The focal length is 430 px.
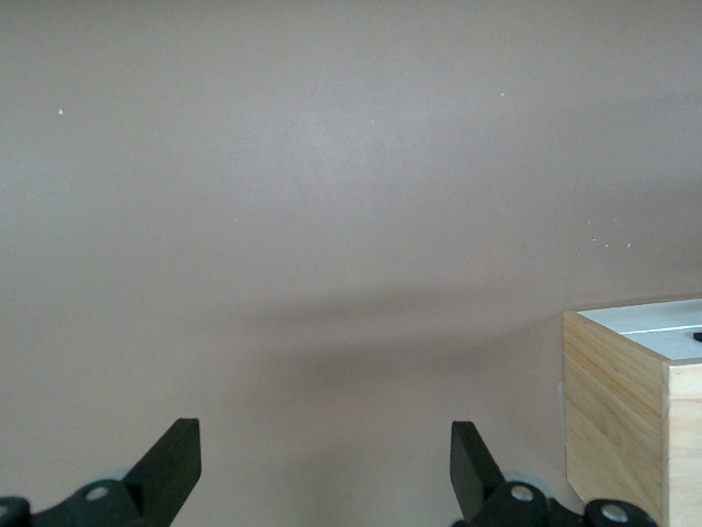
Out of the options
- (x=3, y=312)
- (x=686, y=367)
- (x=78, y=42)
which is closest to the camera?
(x=686, y=367)

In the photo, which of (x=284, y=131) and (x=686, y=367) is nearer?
(x=686, y=367)

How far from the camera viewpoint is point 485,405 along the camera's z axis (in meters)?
0.61

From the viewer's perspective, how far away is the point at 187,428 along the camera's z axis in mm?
143

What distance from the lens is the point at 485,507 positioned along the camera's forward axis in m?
0.10

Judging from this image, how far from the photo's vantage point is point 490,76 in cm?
54.1

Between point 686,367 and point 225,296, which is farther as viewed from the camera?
point 225,296

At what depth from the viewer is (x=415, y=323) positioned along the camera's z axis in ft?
1.95

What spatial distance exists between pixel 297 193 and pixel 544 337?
15.60 inches

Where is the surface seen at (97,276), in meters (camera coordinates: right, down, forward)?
(-0.353, 0.011, 0.579)

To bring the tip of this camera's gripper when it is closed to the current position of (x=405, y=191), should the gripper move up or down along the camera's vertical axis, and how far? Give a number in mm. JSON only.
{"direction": "up", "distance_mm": 163}

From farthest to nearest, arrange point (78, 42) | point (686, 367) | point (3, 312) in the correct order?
1. point (3, 312)
2. point (78, 42)
3. point (686, 367)

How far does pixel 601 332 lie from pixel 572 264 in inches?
4.64

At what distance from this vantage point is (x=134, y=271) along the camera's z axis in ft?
1.90

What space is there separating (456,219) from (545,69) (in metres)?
0.22

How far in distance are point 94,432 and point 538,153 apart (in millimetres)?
737

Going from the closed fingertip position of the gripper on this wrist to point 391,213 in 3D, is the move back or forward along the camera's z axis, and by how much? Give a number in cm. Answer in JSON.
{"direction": "forward", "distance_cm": 40.3}

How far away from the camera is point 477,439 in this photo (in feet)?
0.44

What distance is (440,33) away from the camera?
0.53 meters

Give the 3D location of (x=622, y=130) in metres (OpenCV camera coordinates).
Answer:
(0.352, -0.181, 0.553)

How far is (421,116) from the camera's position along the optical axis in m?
0.55

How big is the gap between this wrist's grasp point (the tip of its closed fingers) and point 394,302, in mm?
430

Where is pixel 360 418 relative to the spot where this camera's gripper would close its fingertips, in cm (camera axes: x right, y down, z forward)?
(1.9, 15.7, 45.4)

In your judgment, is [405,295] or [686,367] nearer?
[686,367]

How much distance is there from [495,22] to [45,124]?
593mm

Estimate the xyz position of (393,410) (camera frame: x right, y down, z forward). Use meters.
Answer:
(0.056, 0.205, 0.615)

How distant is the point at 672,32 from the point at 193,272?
69.6 cm
